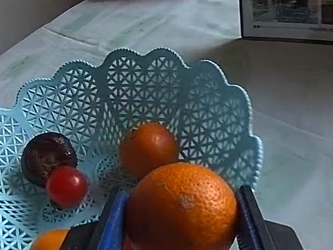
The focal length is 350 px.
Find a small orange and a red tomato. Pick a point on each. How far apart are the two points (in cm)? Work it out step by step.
Small orange: at (149, 150), depth ~ 21.7 cm
Red tomato: at (67, 187), depth ~ 21.7 cm
Offset across the image ~ 6.1 cm
Depth offset = 21.7 - 21.7 = 0.0 cm
Straight-line distance = sqrt(offset across the image**2 + depth offset**2) = sqrt(6.1**2 + 0.0**2) = 6.1 cm
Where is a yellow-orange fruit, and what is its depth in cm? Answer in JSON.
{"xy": [49, 242], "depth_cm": 17.0}
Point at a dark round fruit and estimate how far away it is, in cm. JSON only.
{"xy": [49, 159], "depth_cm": 23.7}
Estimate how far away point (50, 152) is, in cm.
23.8
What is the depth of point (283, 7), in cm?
32.4
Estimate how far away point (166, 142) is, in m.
0.221
